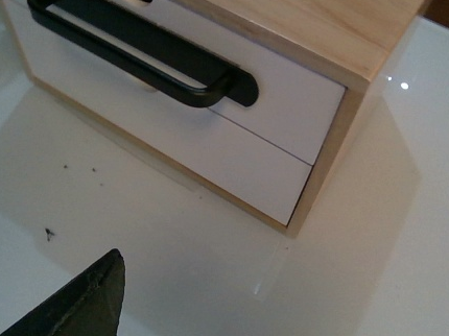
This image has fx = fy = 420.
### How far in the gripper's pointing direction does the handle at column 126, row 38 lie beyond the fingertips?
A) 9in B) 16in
A)

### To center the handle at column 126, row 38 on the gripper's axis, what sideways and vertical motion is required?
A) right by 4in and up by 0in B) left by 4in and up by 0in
B)

